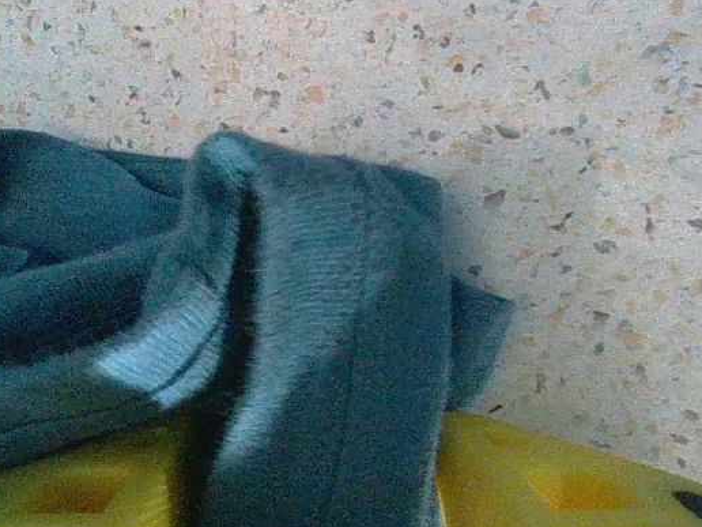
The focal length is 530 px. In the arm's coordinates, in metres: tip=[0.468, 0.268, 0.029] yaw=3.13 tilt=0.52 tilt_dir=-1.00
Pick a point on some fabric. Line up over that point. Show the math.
Fabric: pixel (72, 293)
Where the gripper would land: (320, 439)
Gap right in the image ≈ -0.036 m
Gap up in the image ≈ 0.027 m
Image right, in the arm's axes = (cos(yaw), sin(yaw)) = (cos(3.13), sin(3.13)) = (-1.000, 0.012)
Image up, in the arm's axes = (-sin(yaw), cos(yaw)) = (-0.012, -1.000)
Move = gap right × image right + gap up × image up = -0.036 × (-1.000, 0.012) + 0.027 × (-0.012, -1.000) = (0.036, -0.027) m
New position = tip + move = (0.468, 0.268) + (0.036, -0.027) = (0.504, 0.241) m
Distance to move = √(0.036² + (-0.027)²) = 0.045 m
Lined up already (within 0.02 m)? 0.045 ≥ 0.02, so no
